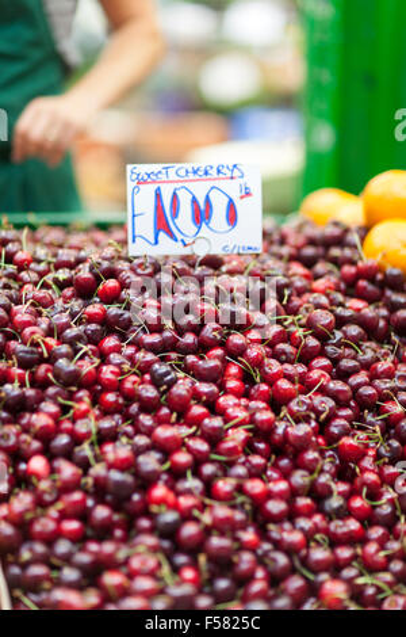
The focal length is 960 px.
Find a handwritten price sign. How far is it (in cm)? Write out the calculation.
Pixel: (194, 209)
Edge pixels: (129, 209), (261, 210)
Span in pixels = sqrt((261 - 129)**2 + (210 - 209)**2) = 132 px
Actual span ~ 13.1 cm
Depth = focal length * actual span / span in pixels = 960 * 13.1 / 132 = 95.3 cm
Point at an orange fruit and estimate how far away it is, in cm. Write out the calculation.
Pixel: (333, 208)
Edge pixels: (302, 203), (363, 210)
Span in pixels = sqrt((363 - 302)**2 + (210 - 203)**2) = 61 px
Actual span ~ 7.5 cm
Depth = focal length * actual span / span in pixels = 960 * 7.5 / 61 = 118.0 cm
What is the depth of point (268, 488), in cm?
79.0
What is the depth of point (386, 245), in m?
1.003
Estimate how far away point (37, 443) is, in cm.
78.9
